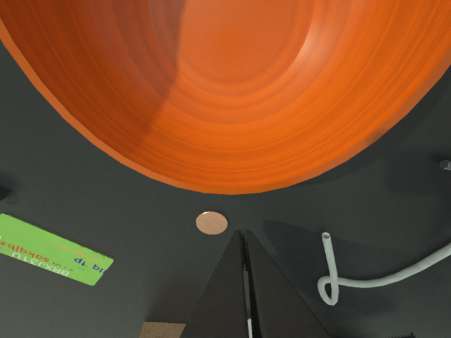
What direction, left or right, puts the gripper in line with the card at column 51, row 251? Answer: left
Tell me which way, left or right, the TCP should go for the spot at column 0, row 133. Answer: left
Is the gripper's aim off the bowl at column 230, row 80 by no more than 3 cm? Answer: No
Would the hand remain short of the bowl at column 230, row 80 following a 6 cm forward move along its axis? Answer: No
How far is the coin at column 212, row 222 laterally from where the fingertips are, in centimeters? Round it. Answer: left: 2
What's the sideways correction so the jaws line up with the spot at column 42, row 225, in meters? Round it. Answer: left: 0.15
